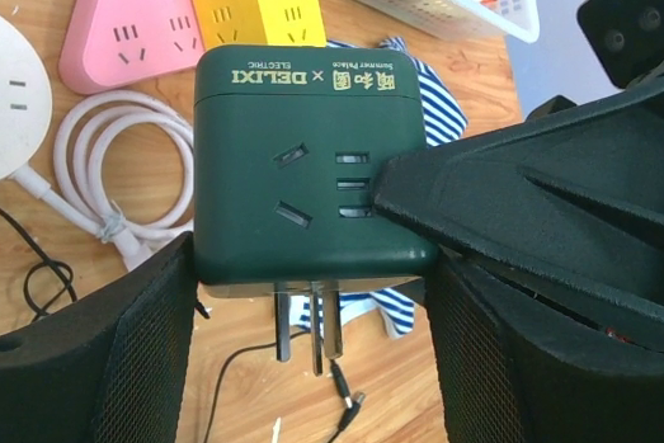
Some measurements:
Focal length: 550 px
State whether the yellow cube appears left or right of the gripper. Reply in plain English.
=> Should be left.
What's the along-axis gap between the gripper tips and the yellow cube? Reply in plain English.
=> Roughly 0.210 m.
